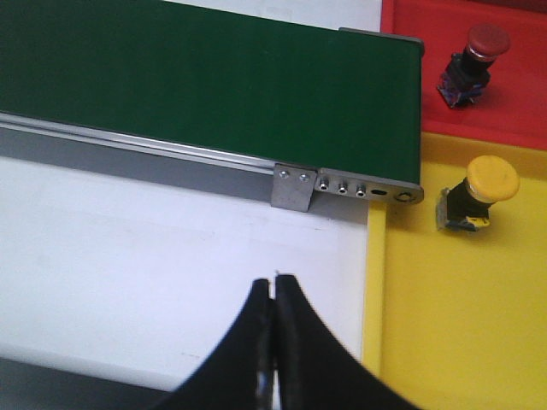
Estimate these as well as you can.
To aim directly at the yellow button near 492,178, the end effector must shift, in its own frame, down.
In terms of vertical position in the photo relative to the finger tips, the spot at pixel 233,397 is further down.
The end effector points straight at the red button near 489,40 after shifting 18.8cm right and 6.7cm up.
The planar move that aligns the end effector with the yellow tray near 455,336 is 13.9cm right and 14.8cm down.
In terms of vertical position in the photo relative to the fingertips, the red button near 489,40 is further up.
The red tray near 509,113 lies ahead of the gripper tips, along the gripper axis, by 34.5cm.
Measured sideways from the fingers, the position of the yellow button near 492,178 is 15.9cm right.
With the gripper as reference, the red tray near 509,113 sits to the right.
